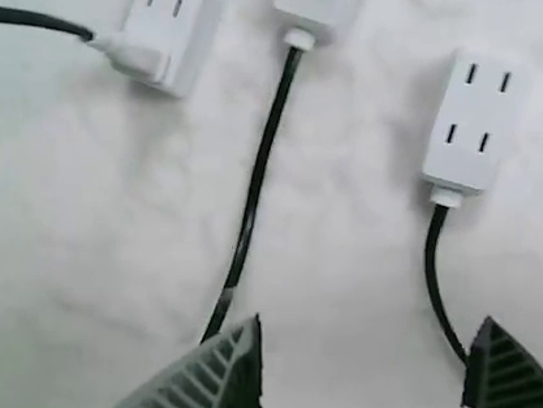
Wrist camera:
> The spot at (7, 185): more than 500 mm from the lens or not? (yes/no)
No
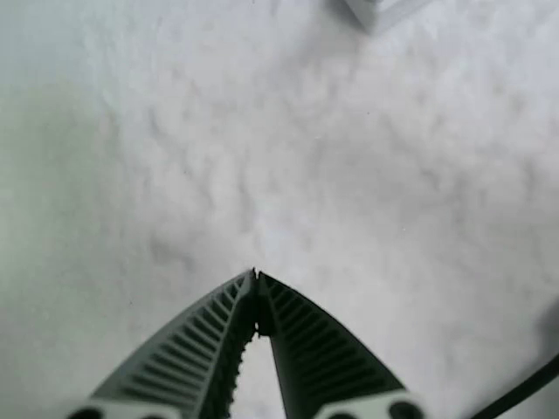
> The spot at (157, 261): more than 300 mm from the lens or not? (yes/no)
No
